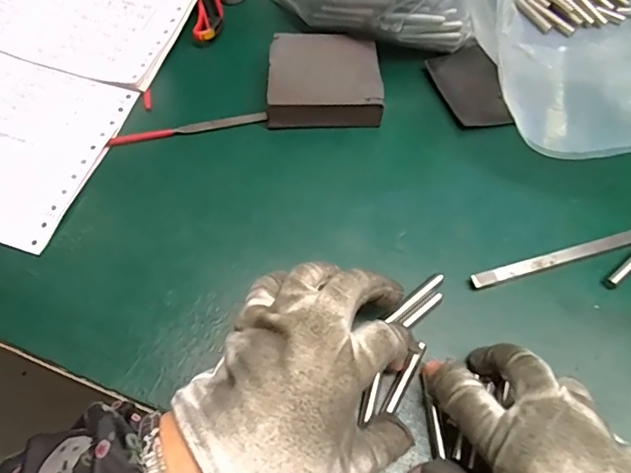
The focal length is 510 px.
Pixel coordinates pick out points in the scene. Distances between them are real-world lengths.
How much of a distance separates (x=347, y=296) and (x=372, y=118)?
0.532 ft

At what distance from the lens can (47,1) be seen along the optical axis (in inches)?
16.00

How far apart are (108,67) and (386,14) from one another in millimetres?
211

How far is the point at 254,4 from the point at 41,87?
0.184m

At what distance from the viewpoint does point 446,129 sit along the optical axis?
374 millimetres

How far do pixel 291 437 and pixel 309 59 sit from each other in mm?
262

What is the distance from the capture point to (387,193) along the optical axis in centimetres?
34.7

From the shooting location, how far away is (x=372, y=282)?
0.867 ft

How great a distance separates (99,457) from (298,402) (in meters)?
0.087

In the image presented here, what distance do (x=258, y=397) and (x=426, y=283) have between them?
0.131m

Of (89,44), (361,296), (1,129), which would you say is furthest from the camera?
(89,44)

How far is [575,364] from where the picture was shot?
295mm

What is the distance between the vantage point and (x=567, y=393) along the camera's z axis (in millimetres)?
235

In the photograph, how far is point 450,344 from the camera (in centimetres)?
29.9

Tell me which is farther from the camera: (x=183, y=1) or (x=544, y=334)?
(x=183, y=1)

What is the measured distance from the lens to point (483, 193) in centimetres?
35.1

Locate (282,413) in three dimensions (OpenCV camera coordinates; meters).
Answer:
(-0.015, 0.079, 0.225)

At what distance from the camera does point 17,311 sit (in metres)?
0.304

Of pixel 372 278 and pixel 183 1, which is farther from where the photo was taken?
pixel 183 1

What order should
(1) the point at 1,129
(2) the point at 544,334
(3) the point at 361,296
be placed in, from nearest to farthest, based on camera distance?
(3) the point at 361,296
(2) the point at 544,334
(1) the point at 1,129

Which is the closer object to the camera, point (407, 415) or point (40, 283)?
point (407, 415)

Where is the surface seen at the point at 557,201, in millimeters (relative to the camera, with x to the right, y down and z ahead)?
(167, -24, 349)

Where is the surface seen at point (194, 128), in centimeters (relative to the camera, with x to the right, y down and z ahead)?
(-8.7, -7.8, 36.5)
